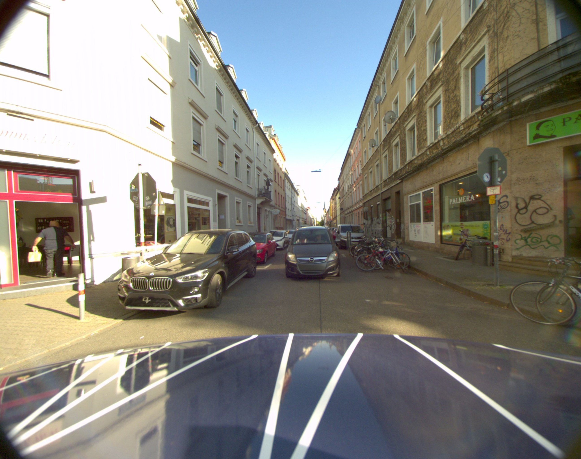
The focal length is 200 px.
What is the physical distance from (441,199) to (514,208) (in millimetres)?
3712

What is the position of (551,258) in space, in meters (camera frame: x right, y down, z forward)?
(6.87, 0.72, 5.40)

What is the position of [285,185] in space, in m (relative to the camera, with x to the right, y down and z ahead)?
(-1.16, -8.56, 37.53)

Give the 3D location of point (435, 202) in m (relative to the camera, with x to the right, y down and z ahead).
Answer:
(6.93, -1.42, 9.85)

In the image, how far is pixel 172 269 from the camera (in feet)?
13.3

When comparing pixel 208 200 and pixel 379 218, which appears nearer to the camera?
pixel 208 200

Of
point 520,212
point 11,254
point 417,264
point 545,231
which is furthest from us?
point 417,264

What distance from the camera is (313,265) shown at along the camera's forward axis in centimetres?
578

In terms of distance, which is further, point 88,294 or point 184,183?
point 184,183

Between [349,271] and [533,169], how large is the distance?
5.90 m

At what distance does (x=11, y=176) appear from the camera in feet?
16.6

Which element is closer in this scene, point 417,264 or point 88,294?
point 88,294

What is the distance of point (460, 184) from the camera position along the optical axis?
8269 millimetres

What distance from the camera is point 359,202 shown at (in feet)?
95.8

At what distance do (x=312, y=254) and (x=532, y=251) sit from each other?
19.9ft

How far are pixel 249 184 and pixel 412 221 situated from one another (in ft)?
44.7

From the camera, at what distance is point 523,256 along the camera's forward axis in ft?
18.9

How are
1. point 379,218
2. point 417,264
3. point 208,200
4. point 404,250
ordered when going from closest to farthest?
1. point 417,264
2. point 208,200
3. point 404,250
4. point 379,218

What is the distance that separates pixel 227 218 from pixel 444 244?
41.0 feet

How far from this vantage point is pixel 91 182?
5.79 meters

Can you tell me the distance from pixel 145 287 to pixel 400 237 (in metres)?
15.8

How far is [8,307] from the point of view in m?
4.63

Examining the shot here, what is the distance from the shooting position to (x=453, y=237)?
343 inches
